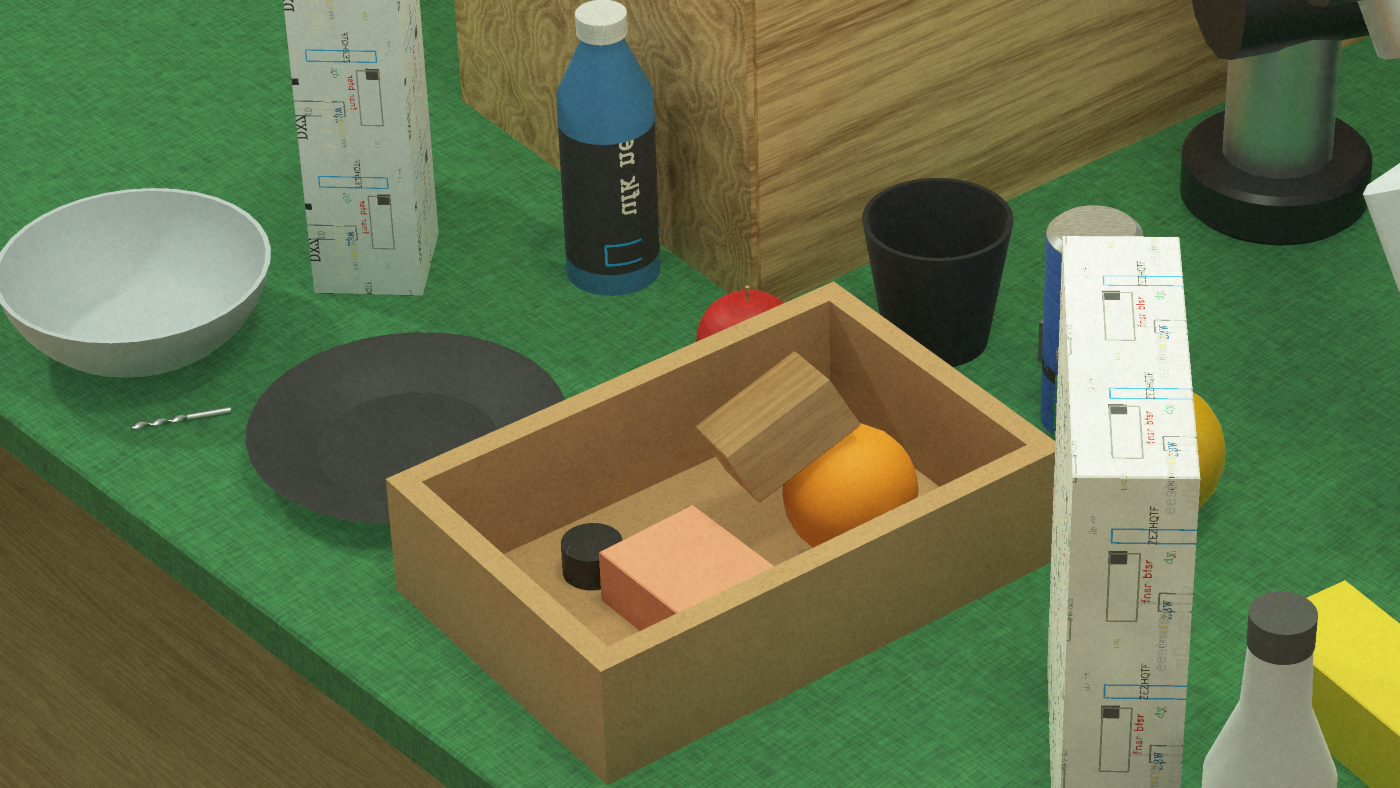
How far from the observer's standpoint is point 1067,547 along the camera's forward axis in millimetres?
1694

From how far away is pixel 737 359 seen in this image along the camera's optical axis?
207.9 cm

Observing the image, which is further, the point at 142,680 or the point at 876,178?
the point at 142,680

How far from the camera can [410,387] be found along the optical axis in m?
2.164

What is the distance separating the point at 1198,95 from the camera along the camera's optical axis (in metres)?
2.385

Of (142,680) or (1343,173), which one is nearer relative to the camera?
(1343,173)

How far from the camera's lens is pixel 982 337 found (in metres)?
2.175

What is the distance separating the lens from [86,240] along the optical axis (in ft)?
7.385

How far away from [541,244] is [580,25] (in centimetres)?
18.4

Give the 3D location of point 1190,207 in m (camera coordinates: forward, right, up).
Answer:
(2.293, 0.301, 0.115)

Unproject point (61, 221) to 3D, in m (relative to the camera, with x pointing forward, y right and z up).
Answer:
(2.240, -0.383, 0.104)

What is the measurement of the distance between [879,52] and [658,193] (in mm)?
173

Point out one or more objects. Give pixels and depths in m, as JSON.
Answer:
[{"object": "cup", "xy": [939, 261], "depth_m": 2.115}]

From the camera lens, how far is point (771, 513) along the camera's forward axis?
2063 millimetres

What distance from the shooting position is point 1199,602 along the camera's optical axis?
1.995 meters

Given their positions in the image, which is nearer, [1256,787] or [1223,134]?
[1256,787]

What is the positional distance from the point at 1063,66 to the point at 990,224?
163mm

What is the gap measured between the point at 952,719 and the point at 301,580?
0.369 metres
